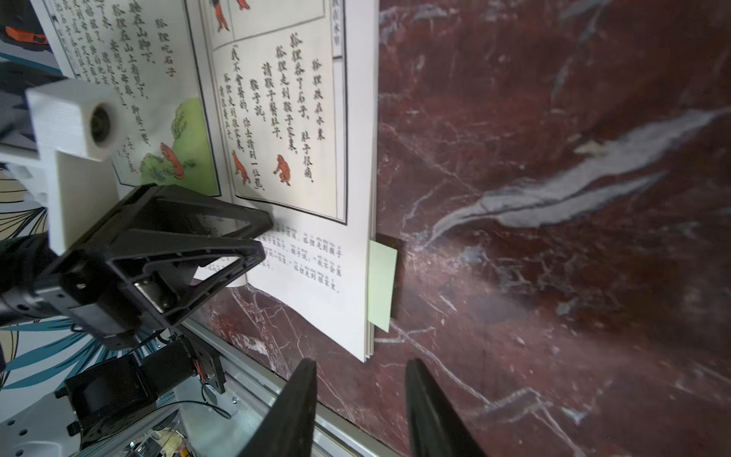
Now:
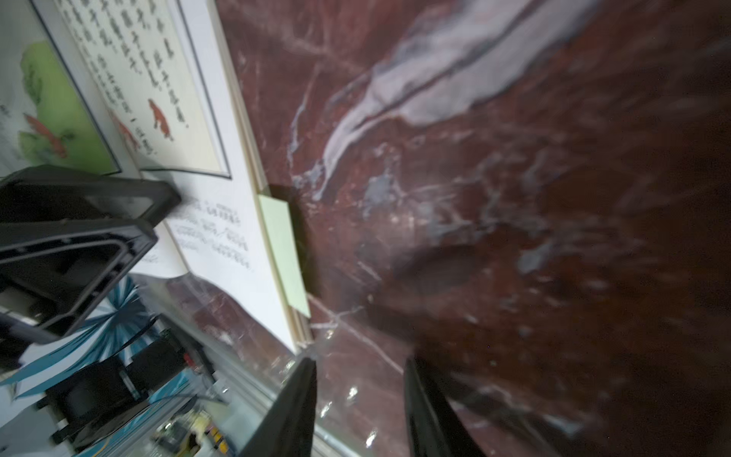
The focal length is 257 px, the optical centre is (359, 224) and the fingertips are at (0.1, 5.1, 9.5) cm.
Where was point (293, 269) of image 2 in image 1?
[386, 295]
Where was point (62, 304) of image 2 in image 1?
[179, 299]
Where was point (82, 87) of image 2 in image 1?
[212, 132]
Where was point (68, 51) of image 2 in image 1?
[211, 107]
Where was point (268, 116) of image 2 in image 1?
[395, 194]
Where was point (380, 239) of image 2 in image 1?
[463, 283]
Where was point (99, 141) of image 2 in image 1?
[212, 171]
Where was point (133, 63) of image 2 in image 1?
[276, 131]
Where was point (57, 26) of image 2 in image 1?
[208, 90]
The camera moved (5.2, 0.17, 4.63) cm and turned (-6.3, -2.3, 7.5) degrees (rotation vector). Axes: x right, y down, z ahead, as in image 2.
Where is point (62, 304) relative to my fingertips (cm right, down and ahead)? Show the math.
In image 1: (179, 299)
Lens distortion: small
With the camera's turn undone = (179, 299) rotated by (6.3, 2.3, -7.5) degrees = (208, 288)
Disparity in x = 208 − 62 = 146 px
Pixels from centre = 208 − 359 = -151 px
Depth = (focal length × move right − pixels from centre × move ahead) / disparity = (257 × 5.2 − (-151) × 4.63) / 146 = (1336.4 − (-699.13)) / 146 = 2035.53 / 146 = 13.9 cm
Right of the camera ≈ -16.2 cm
Down from the camera ≈ 4.1 cm
Offset = (right, down, depth) − fingertips = (-16.2, 4.1, 13.9) − (0.1, 5.1, 9.5) = (-16.3, -1.0, 4.4) cm
If I closed now, would that point be between the fingertips? no
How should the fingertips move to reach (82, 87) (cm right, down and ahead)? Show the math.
In image 1: (212, 132)
Lens distortion: small
With the camera's turn undone = (212, 132) rotated by (6.3, 2.3, -7.5) degrees = (207, 122)
Disparity in x = 207 − 82 = 125 px
Pixels from centre = 207 − 359 = -152 px
Depth = (focal length × move right − pixels from centre × move ahead) / disparity = (257 × 5.2 − (-152) × 4.63) / 125 = (1336.4 − (-703.76)) / 125 = 2040.16 / 125 = 16.3 cm
Right of the camera ≈ -17.7 cm
Down from the camera ≈ -8.1 cm
Offset = (right, down, depth) − fingertips = (-17.7, -8.1, 16.3) − (0.1, 5.1, 9.5) = (-17.8, -13.2, 6.8) cm
If I closed now, would that point be between the fingertips? no
